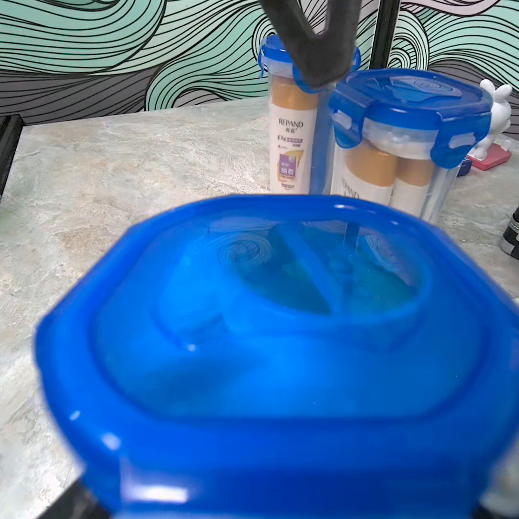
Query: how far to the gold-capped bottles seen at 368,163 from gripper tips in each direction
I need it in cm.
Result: right 5.5 cm, then up 4.2 cm, then forward 13.1 cm
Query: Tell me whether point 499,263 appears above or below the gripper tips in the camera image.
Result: above
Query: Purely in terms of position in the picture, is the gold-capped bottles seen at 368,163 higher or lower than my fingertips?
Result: higher
